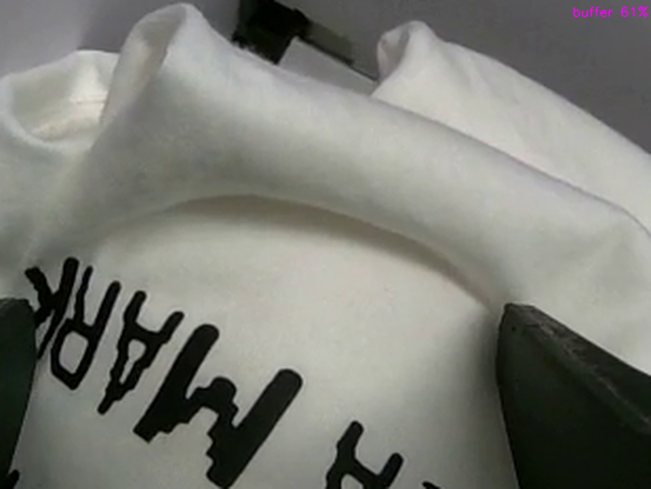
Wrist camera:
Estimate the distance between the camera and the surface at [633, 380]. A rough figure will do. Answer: about 11 centimetres
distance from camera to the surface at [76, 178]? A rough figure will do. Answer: about 14 centimetres
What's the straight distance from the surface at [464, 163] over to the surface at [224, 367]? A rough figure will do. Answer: about 5 centimetres
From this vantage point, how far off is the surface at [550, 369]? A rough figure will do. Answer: about 12 centimetres
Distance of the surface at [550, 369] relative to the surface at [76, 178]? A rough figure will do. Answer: about 8 centimetres
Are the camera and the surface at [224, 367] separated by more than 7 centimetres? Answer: yes
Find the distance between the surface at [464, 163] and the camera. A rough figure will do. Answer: about 14 centimetres
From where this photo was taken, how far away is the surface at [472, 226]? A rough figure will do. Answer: about 14 centimetres
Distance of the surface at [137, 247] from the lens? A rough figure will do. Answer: about 14 centimetres
